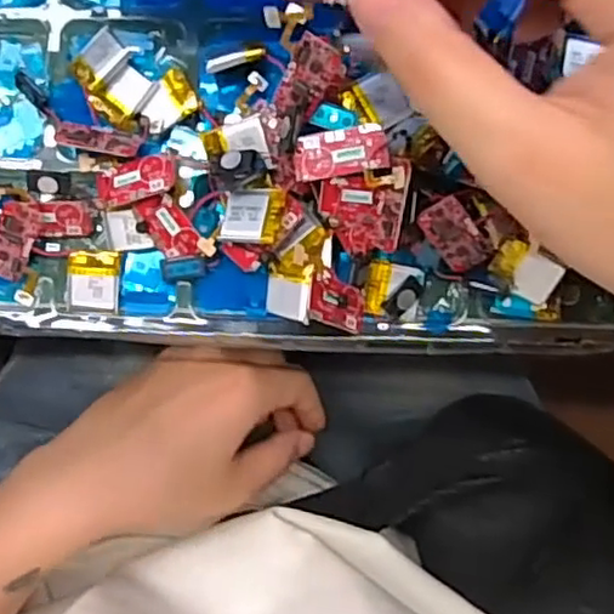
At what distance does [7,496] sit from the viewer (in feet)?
1.000

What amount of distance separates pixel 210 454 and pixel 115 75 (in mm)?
156

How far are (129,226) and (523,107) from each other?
0.452ft

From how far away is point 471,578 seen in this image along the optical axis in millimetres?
353

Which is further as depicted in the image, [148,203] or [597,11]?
[148,203]

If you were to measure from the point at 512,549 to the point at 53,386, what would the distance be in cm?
25.4

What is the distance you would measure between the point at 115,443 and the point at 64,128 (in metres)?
0.128

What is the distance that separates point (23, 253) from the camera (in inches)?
10.16

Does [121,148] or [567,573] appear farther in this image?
[567,573]

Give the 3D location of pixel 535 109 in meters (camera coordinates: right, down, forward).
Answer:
(0.051, -0.045, 0.180)

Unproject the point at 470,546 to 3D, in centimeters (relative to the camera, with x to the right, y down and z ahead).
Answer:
(6.9, 10.4, 35.4)

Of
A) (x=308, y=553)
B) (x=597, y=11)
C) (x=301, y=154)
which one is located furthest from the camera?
(x=308, y=553)

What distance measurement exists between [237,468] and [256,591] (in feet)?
0.162

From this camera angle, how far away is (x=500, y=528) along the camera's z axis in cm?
35.4

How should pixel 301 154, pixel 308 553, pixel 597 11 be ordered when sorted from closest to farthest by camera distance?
pixel 597 11
pixel 301 154
pixel 308 553

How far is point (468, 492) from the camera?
1.154ft

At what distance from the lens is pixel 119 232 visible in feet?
0.852

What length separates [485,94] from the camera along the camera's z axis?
0.596ft

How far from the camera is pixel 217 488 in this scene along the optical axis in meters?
0.323

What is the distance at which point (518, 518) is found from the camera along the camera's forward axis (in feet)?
1.162

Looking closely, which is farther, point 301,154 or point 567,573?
point 567,573

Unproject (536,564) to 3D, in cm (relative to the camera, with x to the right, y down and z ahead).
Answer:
(9.7, 11.1, 35.5)

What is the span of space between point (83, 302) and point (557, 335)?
16.0 centimetres
